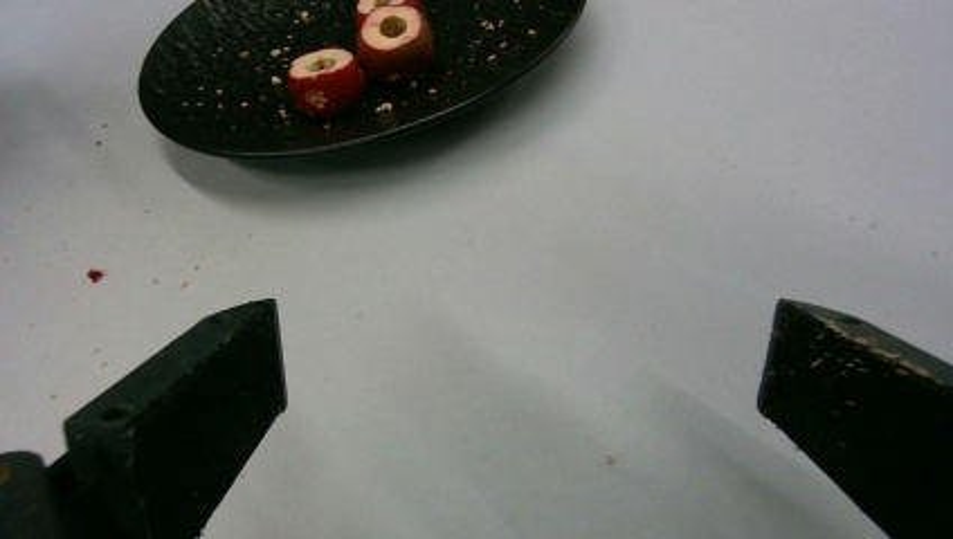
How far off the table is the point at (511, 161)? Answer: 0.000 metres
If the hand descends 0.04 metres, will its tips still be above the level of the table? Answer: No
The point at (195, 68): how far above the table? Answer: 0.017 metres
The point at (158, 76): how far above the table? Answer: 0.022 metres
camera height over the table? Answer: 0.123 metres
